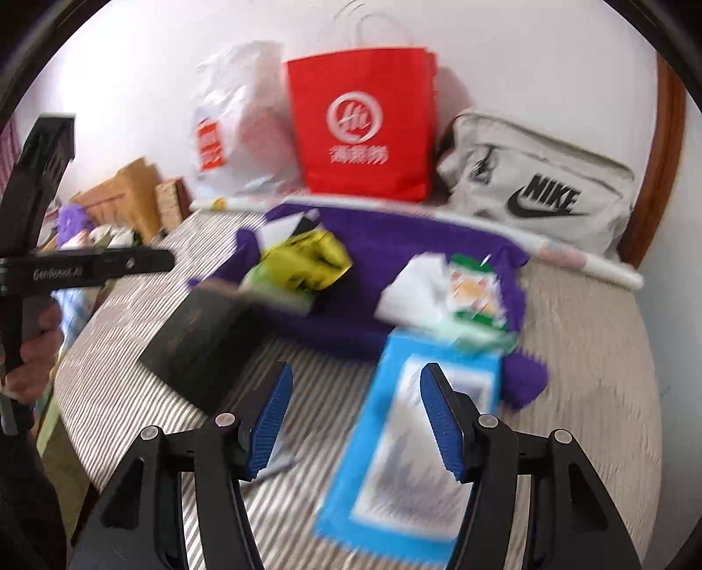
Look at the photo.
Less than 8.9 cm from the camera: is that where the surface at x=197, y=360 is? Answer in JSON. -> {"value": false}
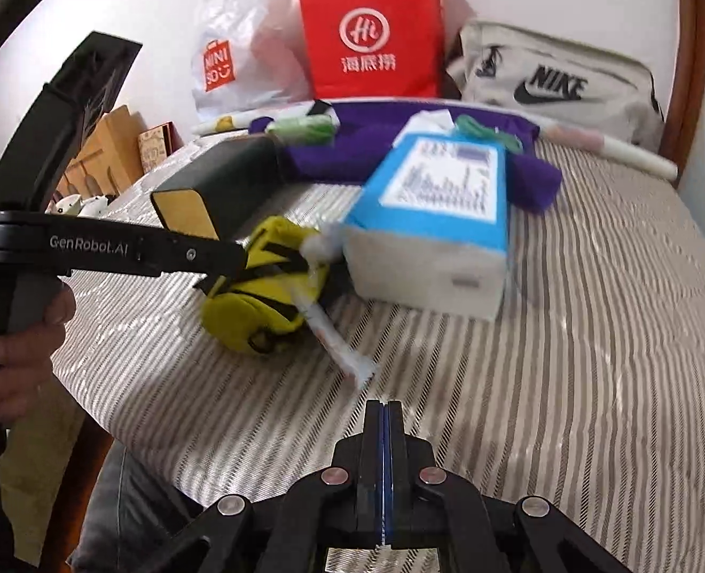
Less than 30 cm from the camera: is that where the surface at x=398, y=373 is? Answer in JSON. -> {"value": true}
